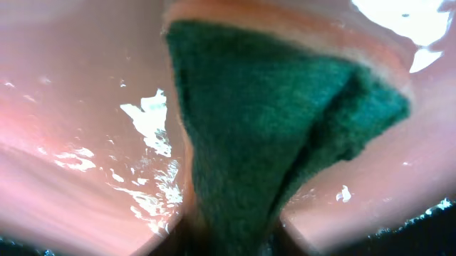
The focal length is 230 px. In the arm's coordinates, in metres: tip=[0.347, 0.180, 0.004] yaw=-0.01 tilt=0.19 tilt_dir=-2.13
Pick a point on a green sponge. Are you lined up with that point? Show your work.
Green sponge: pixel (287, 107)
Where the gripper would land: (227, 205)
Gap right in the image ≈ 0.016 m
Gap up in the image ≈ 0.052 m
Image right, in the arm's axes = (cos(yaw), sin(yaw)) = (cos(-0.01), sin(-0.01)) = (1.000, -0.010)
Image up, in the arm's axes = (-sin(yaw), cos(yaw)) = (0.010, 1.000)
Move = gap right × image right + gap up × image up = 0.016 × (1.000, -0.010) + 0.052 × (0.010, 1.000) = (0.017, 0.052) m
New position = tip + move = (0.347, 0.180) + (0.017, 0.052) = (0.364, 0.232) m
Length of the move = √(0.017² + 0.052²) = 0.055 m
Lined up (within 0.02 m)? 0.055 ≥ 0.02, so no
